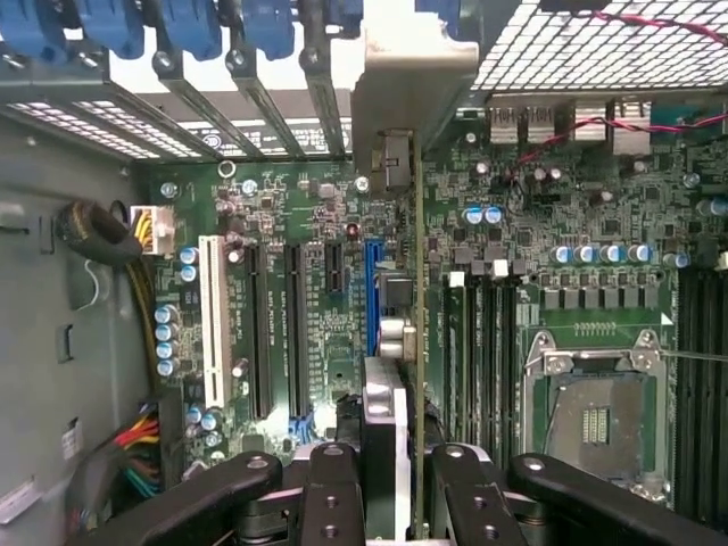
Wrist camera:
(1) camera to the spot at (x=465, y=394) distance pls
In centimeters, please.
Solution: 23.5 cm
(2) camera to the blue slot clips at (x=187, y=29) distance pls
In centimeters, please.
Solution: 10.8 cm
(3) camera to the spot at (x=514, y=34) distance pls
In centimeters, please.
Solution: 14.2 cm
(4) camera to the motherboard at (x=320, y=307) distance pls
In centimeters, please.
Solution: 23.4 cm
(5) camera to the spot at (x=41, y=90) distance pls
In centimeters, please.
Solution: 12.7 cm
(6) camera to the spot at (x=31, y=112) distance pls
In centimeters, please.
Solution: 14.4 cm
